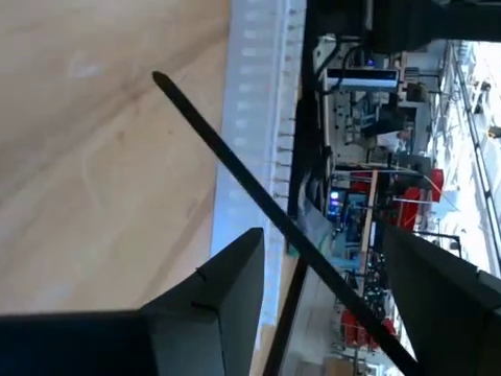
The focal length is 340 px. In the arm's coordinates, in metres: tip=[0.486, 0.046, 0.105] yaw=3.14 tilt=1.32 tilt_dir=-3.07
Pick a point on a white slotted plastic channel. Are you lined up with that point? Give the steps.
White slotted plastic channel: at (261, 63)
Where the gripper would land, going straight down: (51, 211)
Gap right in the picture ≈ 0.163 m
Gap up in the picture ≈ 0.066 m
Picture right, in the arm's axes = (cos(yaw), sin(yaw)) = (cos(3.14), sin(3.14)) = (-1.000, 0.002)
Picture up, in the arm's axes = (-sin(yaw), cos(yaw)) = (-0.002, -1.000)
Move = gap right · picture right + gap up · picture up = 0.163 · (-1.000, 0.002) + 0.066 · (-0.002, -1.000) = (-0.163, -0.066) m
New position = tip + move = (0.486, 0.046) + (-0.163, -0.066) = (0.323, -0.020) m
Distance to move = √((-0.163)² + (-0.066)²) = 0.176 m
Lined up (within 0.02 m)? 0.176 ≥ 0.02, so no
